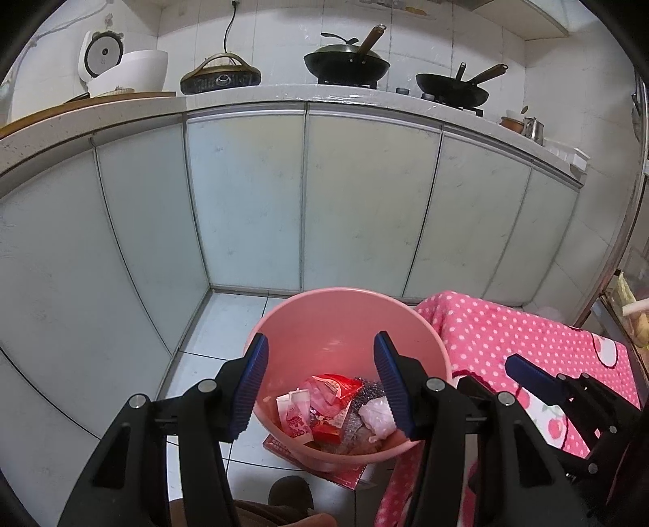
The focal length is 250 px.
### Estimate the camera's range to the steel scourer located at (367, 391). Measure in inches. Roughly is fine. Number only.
14

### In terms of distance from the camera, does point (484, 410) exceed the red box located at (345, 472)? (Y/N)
N

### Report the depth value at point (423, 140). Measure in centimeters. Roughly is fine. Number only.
60

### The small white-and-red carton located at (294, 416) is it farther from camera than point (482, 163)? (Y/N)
N

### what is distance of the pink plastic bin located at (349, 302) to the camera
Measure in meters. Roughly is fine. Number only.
0.33

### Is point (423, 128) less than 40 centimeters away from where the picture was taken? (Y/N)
N

